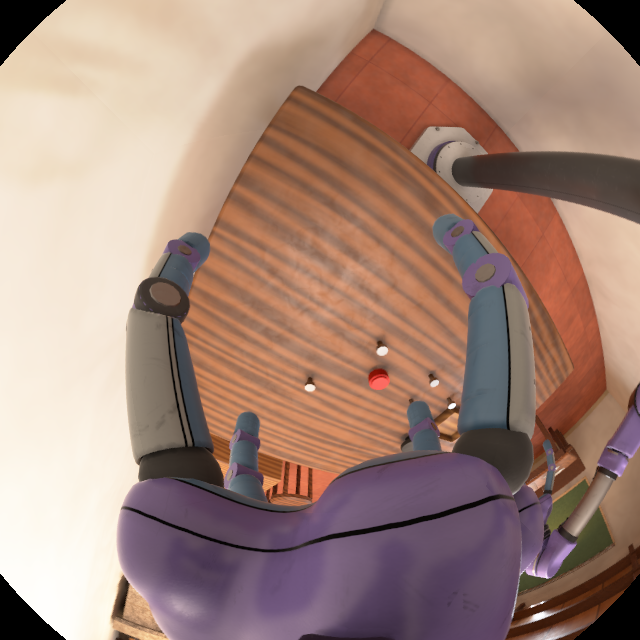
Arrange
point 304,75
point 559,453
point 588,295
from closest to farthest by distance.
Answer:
point 304,75
point 588,295
point 559,453

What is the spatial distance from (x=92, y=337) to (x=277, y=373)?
459 millimetres

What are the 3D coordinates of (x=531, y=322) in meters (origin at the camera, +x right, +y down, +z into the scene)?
(0.622, 0.007, 0.536)

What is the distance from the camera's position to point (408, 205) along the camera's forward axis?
1.335 feet

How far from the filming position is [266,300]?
0.504 m

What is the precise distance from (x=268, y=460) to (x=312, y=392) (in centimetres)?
114.4

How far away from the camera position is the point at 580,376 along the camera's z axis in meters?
1.903

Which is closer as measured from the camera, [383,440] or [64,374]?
[64,374]

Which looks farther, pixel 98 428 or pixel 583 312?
pixel 583 312

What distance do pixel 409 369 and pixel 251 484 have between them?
0.552 meters

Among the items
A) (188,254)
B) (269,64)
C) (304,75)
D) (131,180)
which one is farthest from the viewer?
(304,75)

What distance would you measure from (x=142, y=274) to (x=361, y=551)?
2.223ft

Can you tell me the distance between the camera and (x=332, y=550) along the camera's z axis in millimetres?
20

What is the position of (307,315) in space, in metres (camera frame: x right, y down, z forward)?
(-0.027, -0.010, 0.522)

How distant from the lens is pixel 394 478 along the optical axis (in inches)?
1.03

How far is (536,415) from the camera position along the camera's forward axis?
7.098 ft

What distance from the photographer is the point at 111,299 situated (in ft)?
1.312

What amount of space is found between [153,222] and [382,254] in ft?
1.646

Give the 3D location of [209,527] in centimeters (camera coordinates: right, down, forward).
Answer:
(-2.0, 3.8, 3.1)

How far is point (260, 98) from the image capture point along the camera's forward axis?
48.0 centimetres

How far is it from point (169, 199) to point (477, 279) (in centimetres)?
60.2

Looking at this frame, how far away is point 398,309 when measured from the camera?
1.693ft
